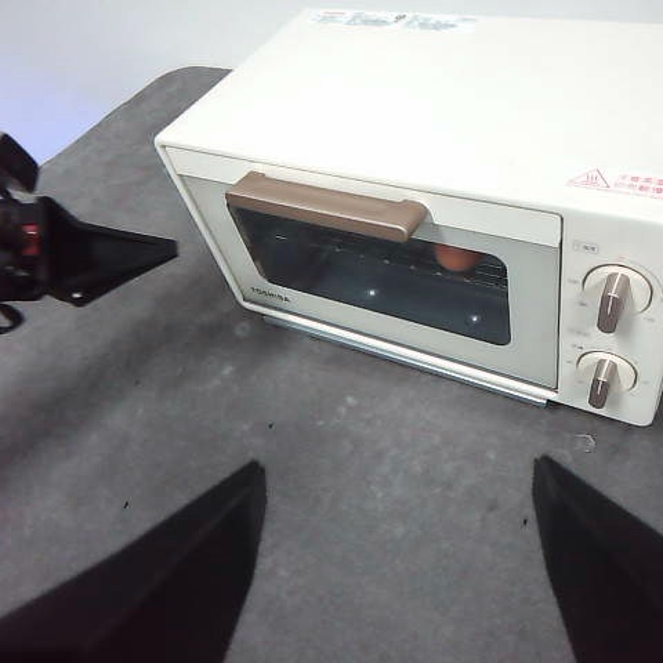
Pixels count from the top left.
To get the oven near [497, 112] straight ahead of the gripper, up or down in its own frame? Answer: You'd move up.
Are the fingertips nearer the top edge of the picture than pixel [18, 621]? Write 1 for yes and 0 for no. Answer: 1.
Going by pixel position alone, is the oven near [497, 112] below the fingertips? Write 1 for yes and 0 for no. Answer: 0.
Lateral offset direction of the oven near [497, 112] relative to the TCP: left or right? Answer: Right, judging by the image.
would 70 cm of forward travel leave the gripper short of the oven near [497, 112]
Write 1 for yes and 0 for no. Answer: 0
